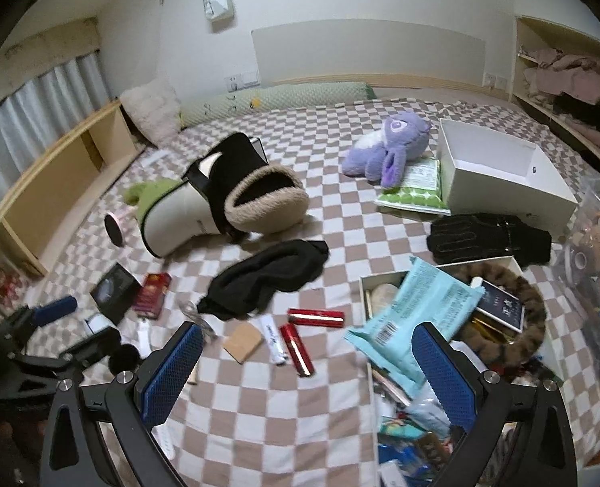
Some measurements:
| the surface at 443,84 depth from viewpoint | 0.914 metres |
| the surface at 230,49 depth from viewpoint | 0.872 metres |
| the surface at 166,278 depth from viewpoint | 0.419 metres |
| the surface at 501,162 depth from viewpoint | 0.479 metres |
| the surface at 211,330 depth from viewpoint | 0.344 metres |
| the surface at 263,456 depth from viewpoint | 0.211 metres |
